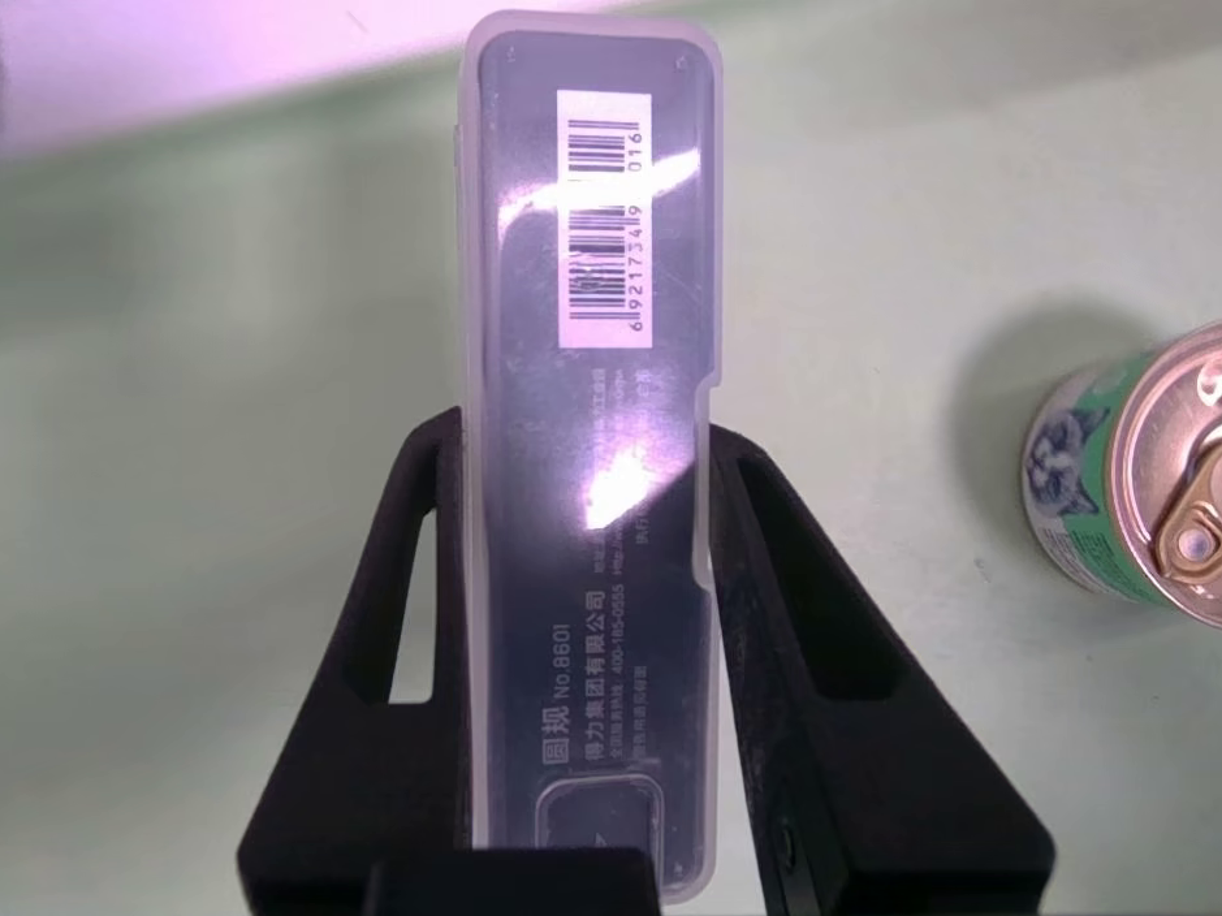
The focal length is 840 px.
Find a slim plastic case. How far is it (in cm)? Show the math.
Pixel: (587, 89)
Endpoints: (466, 456), (706, 456)
Size in pixels = 706 − 466 = 240 px
True size ≈ 3.6 cm
Depth = focal length × true size ÷ size in pixels = 840 × 3.6 ÷ 240 = 12.6 cm
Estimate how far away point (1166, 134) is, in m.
0.21
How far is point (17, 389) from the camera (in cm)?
20.4
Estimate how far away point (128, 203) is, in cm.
20.5
